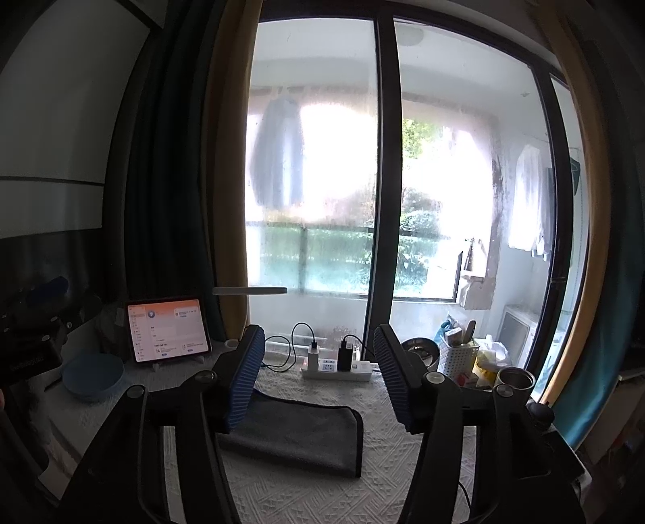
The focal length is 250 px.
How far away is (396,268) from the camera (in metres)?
0.75

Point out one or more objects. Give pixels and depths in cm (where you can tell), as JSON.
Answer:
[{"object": "steel cup", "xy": [514, 379], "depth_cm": 33.0}, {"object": "tablet", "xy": [167, 329], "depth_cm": 59.3}, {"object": "power strip", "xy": [337, 369], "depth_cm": 63.1}, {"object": "white basket", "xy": [458, 357], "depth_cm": 55.2}, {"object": "blue bowl", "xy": [93, 377]}]

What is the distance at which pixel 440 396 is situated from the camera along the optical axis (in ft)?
0.20

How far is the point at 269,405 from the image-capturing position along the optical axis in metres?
0.48

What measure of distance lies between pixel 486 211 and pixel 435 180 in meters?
0.24

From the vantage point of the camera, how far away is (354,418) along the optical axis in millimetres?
454

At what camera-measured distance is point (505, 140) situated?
2.239ft

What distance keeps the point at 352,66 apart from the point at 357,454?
1117 millimetres

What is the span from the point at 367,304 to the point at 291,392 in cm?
40.5

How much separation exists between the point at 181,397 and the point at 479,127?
1.05m

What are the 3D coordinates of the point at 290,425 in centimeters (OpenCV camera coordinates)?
(-5.7, 33.2, 42.7)

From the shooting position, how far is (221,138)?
1.916 ft

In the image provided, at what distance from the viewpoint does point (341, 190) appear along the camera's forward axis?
0.77 metres

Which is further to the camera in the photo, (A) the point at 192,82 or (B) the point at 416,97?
(B) the point at 416,97

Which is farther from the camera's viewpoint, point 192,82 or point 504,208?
point 504,208

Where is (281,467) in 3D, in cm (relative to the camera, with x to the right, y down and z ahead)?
(-6.4, 35.1, 31.6)

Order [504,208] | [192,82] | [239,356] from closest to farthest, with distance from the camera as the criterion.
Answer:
[239,356] → [192,82] → [504,208]

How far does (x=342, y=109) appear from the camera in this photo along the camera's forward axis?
0.72m
